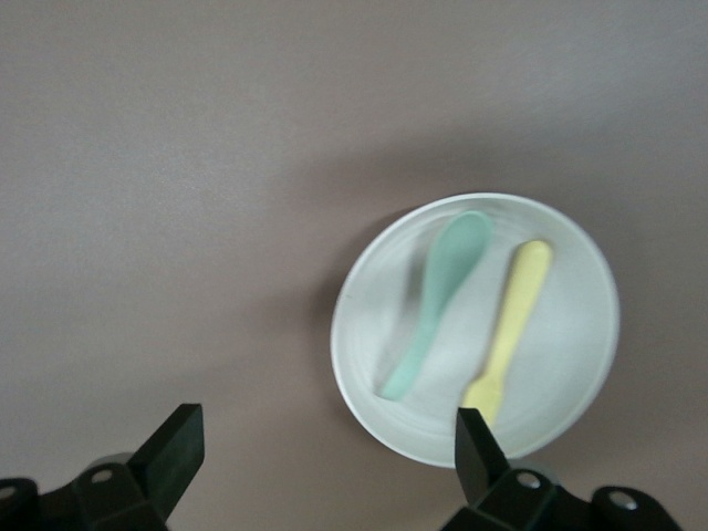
Q: Left or right: where is the plate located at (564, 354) relative to the jaws?
A: Right
Q: Could you tell me how far to the left or right the spoon located at (458, 248) is from the fingers? Give it in cm.
A: Right by 7.7 centimetres
